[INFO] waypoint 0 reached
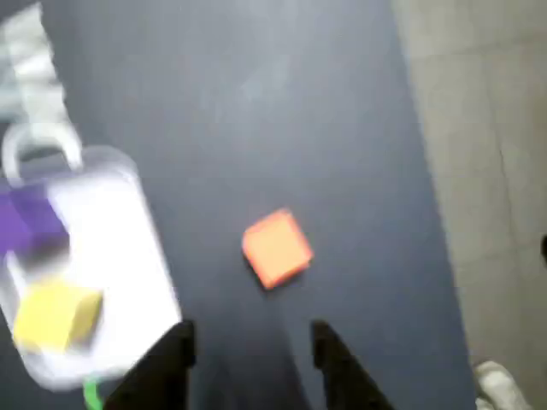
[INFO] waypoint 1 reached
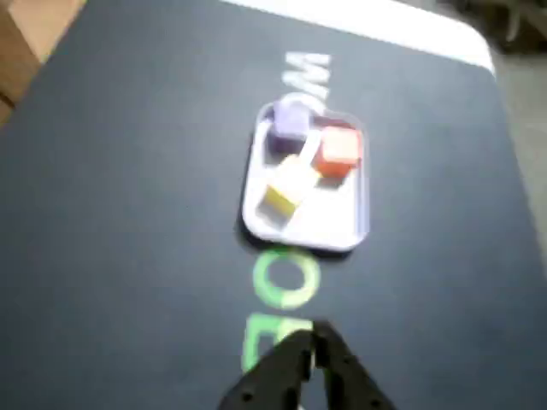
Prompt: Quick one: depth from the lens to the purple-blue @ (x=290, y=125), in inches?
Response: Around 7.3 inches.

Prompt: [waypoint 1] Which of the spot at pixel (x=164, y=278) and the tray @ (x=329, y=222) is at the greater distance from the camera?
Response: The tray @ (x=329, y=222).

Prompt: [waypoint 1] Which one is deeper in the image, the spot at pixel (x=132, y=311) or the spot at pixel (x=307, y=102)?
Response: The spot at pixel (x=307, y=102).

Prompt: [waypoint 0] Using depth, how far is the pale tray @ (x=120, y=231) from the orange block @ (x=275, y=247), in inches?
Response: Around 2.9 inches.

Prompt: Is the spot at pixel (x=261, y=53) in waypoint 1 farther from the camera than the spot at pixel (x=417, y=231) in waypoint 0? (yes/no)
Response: Yes.

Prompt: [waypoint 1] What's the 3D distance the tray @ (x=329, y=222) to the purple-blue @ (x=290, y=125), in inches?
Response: Around 2.6 inches.

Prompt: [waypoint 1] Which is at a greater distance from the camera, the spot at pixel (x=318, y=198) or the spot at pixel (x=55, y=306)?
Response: The spot at pixel (x=318, y=198).

